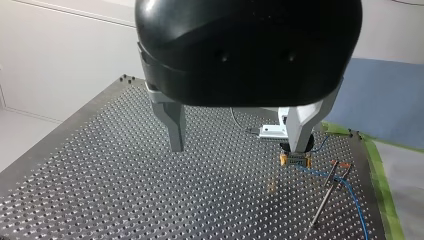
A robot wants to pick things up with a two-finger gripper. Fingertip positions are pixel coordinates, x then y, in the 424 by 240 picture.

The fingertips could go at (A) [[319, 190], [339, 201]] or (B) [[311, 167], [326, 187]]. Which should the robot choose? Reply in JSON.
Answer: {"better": "A", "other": "misses"}

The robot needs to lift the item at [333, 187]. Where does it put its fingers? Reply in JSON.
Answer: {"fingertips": [[322, 191], [336, 200]]}

